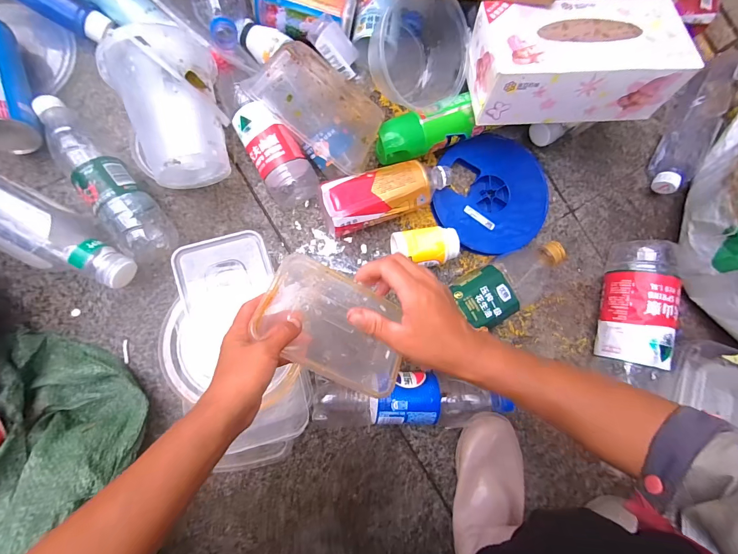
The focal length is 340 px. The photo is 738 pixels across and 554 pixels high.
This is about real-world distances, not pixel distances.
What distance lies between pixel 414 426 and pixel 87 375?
1.370 ft

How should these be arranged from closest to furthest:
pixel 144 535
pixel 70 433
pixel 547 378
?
pixel 144 535 → pixel 547 378 → pixel 70 433

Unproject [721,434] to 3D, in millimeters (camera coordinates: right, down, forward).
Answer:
(233, 104, 227)

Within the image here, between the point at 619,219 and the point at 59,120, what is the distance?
793 mm

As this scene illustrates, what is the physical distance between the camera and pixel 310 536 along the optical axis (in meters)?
0.448

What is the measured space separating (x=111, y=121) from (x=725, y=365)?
890 mm

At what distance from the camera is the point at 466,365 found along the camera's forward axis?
0.287m

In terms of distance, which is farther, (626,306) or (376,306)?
(626,306)

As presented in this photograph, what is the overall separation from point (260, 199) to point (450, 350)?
33.9 cm

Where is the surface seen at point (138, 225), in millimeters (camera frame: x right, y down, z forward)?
(-279, -63, 414)

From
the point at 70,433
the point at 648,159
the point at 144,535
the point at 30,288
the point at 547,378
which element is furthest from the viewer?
the point at 648,159

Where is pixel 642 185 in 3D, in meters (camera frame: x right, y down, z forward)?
(0.445, -0.148, 0.557)

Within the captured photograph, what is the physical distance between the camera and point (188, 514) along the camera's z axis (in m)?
0.435

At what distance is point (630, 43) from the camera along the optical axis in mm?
391

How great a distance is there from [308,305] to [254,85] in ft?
0.864

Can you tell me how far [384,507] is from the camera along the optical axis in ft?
1.506

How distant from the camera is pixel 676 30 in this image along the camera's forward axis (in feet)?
1.294

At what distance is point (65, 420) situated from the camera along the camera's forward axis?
0.410 metres

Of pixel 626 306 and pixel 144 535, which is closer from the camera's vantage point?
pixel 144 535

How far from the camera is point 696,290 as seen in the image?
516mm

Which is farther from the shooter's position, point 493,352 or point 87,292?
point 87,292

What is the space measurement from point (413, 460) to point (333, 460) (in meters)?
0.109

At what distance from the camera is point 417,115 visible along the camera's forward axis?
452mm
